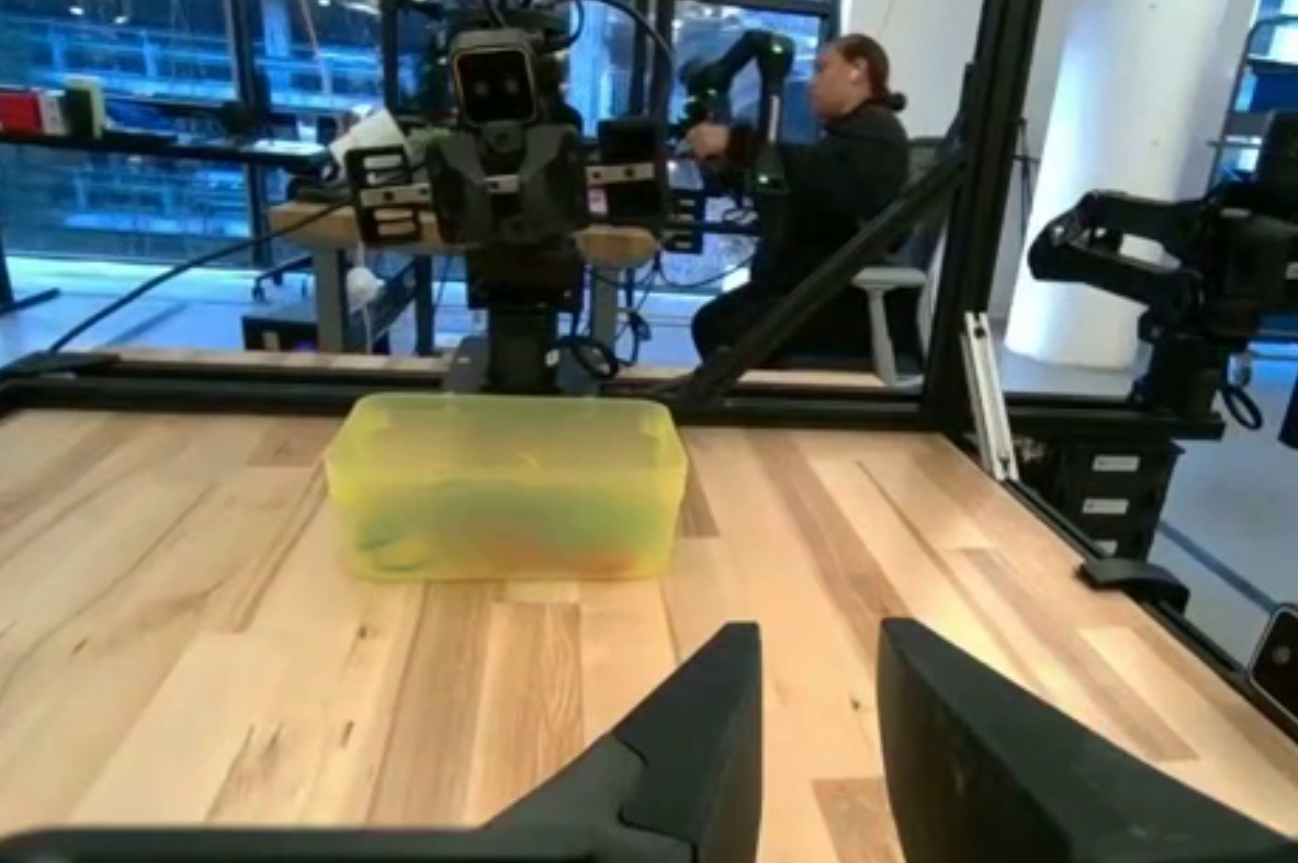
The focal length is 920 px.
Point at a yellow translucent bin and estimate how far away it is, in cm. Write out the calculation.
Position in the image: (498, 489)
Endpoints: (331, 487), (684, 487)
Span in pixels = 684 − 331 = 353 px
Real span ≈ 17.7 cm
Distance from the camera = focal length × real span / span in pixels = 920 × 17.7 / 353 = 46.1 cm
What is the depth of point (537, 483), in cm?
47.2
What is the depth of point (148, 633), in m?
0.417
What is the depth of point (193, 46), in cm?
379.6
